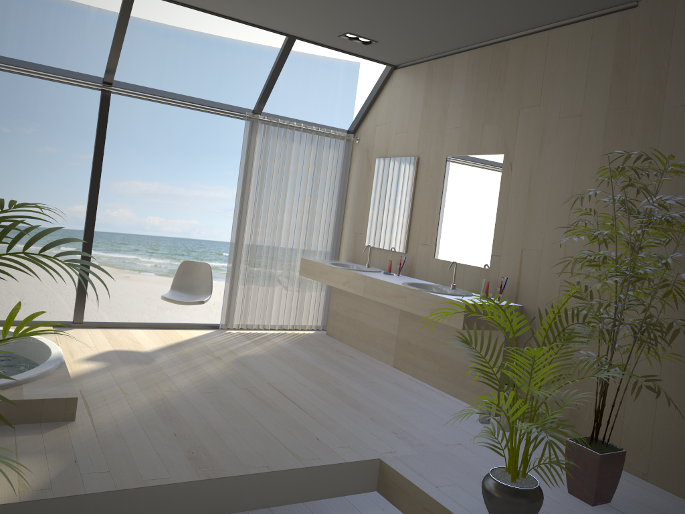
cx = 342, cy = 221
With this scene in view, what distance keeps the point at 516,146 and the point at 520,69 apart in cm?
58

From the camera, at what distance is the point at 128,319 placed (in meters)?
15.1

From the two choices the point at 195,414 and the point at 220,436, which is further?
the point at 195,414

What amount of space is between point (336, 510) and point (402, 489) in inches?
13.4

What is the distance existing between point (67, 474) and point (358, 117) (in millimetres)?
4479

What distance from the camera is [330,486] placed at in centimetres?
295

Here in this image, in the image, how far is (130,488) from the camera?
246 centimetres

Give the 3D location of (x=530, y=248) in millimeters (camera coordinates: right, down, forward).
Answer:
(1307, 189, 4109)

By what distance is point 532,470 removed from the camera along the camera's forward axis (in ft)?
10.5

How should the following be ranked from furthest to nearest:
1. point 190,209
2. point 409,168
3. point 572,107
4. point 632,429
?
point 190,209
point 409,168
point 572,107
point 632,429

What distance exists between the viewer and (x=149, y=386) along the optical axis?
3.79m

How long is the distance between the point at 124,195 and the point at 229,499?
1334cm

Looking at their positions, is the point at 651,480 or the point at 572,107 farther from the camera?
the point at 572,107

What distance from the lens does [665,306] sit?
128 inches

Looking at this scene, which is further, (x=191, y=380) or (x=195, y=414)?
(x=191, y=380)

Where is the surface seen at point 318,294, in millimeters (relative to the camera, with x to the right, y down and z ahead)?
(-254, 762, 6155)

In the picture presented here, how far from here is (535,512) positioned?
2454 millimetres

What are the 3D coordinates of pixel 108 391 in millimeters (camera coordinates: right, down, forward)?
(-1424, 1033, 3606)

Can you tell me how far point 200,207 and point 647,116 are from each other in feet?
43.7

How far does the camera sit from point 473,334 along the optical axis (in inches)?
170

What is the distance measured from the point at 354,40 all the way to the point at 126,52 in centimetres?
1139

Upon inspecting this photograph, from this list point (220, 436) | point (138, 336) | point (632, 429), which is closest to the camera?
point (220, 436)

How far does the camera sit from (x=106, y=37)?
14.5 meters
